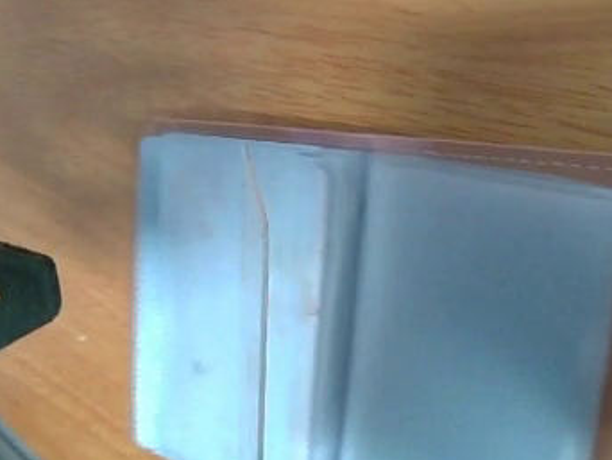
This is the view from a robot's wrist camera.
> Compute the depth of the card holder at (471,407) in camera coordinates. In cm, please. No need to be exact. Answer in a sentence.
From where the picture was taken, the card holder at (471,407) is about 13cm away.
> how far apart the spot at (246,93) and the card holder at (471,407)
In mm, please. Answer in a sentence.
Taking depth into account, the spot at (246,93) and the card holder at (471,407) are 98mm apart.
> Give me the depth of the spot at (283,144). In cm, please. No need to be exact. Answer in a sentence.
From the viewpoint of this photo, the spot at (283,144) is 16cm away.
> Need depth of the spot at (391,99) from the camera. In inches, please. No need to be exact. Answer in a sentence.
Measured from the camera, the spot at (391,99) is 6in away.
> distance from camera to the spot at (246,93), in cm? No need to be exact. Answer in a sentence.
In this image, the depth of the spot at (246,93) is roughly 19cm.
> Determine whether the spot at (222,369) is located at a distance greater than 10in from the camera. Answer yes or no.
no
